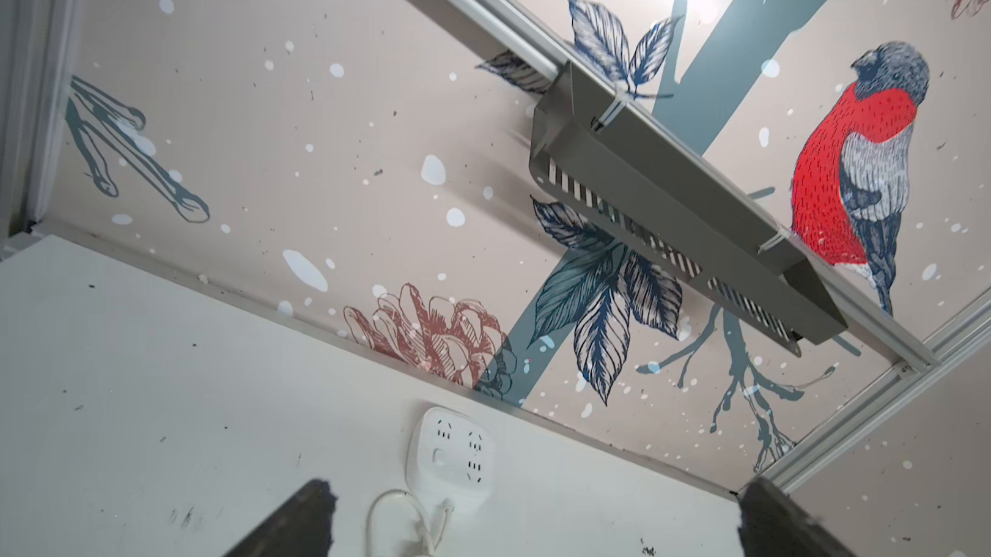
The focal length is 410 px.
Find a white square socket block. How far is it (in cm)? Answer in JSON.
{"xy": [453, 448], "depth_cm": 47.5}
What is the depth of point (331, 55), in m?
0.42
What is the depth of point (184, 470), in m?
0.34
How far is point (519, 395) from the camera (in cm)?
67.0
